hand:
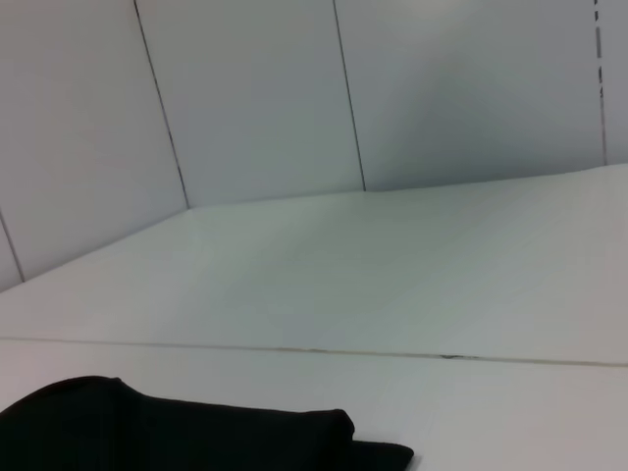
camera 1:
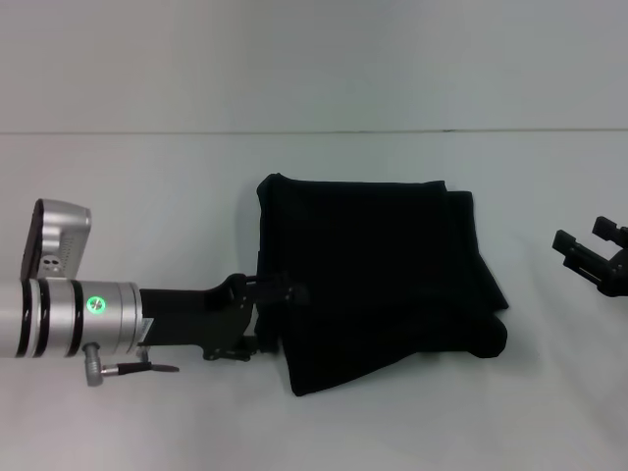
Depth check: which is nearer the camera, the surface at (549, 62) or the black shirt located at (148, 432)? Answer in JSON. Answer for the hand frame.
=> {"result": "black shirt located at (148, 432)"}
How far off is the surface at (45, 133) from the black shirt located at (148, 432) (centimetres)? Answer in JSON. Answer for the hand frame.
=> {"result_cm": 71.9}
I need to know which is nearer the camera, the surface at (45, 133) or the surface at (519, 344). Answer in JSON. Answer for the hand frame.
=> {"result": "surface at (519, 344)"}
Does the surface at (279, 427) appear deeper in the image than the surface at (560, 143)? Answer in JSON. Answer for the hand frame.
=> {"result": false}
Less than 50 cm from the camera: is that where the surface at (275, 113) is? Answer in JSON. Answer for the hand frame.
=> {"result": false}
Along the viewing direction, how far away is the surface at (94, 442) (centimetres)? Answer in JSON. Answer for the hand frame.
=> {"result_cm": 42.9}
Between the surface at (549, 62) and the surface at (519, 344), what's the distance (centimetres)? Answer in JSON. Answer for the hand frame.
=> {"result_cm": 59.4}
